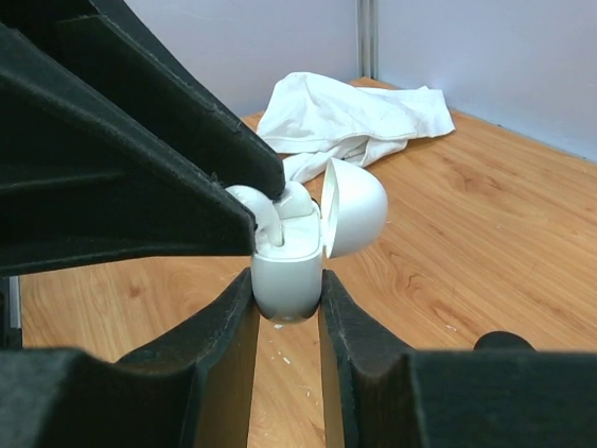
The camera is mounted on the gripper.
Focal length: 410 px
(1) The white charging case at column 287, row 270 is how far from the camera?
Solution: About 108mm from the camera.
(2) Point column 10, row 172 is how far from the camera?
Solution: About 97mm from the camera.
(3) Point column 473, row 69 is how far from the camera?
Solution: About 696mm from the camera.
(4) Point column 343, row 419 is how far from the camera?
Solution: About 64mm from the camera.
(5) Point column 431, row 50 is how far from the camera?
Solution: About 761mm from the camera.
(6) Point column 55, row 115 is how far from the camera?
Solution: About 88mm from the camera.
